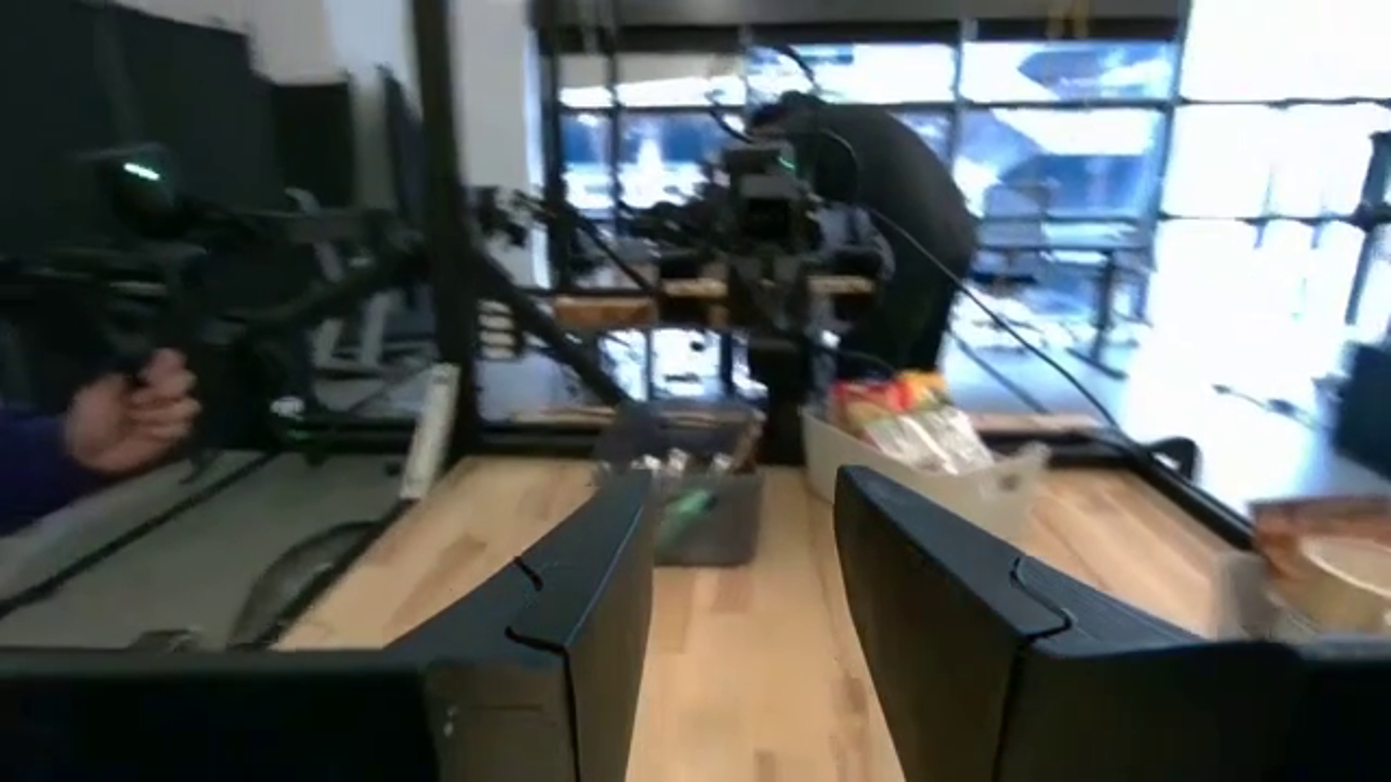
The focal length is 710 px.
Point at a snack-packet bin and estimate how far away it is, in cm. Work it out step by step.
Location: (987, 496)
Opposite edges: (806, 459), (1034, 494)
Size in pixels = √((1034 - 806)² + (494 - 459)²) = 231 px
Actual size ≈ 20.0 cm
Distance from the camera = focal length × actual size / size in pixels = 710 × 20.0 / 231 = 61.5 cm
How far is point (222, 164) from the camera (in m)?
2.909
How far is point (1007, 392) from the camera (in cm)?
364.8
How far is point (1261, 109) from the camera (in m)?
3.895
